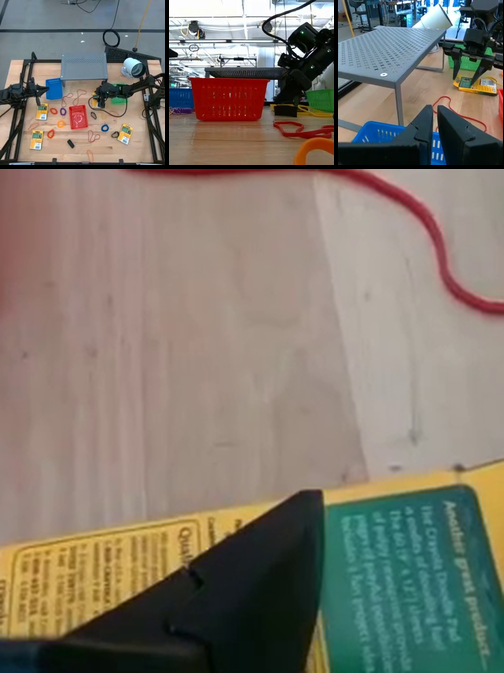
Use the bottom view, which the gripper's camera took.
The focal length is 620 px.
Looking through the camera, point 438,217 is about 16.7 cm away.
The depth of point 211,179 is 18.4 cm.
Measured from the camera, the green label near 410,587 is 11.1 cm away.
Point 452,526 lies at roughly 11.5 cm from the camera.
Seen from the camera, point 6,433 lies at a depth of 15.5 cm.
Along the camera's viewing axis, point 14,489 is 14.8 cm out.
